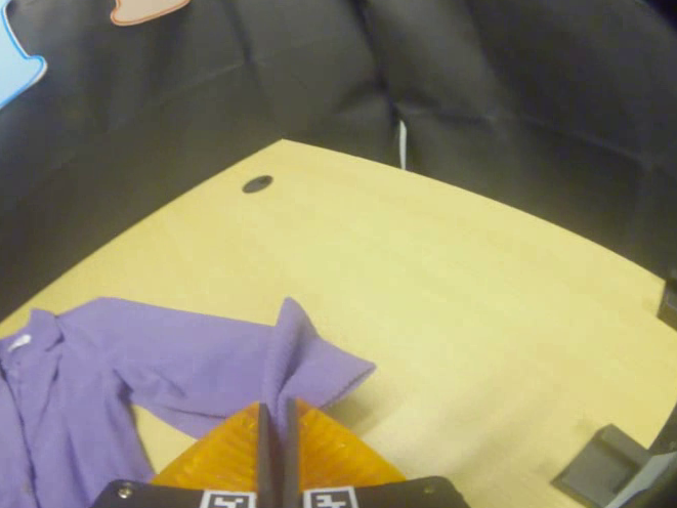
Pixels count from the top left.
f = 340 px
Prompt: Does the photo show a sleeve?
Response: yes

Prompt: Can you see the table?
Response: yes

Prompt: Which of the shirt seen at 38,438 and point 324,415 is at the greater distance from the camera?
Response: the shirt seen at 38,438

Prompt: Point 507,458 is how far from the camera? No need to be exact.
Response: 15 centimeters

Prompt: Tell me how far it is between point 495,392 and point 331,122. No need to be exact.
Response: 62 centimeters

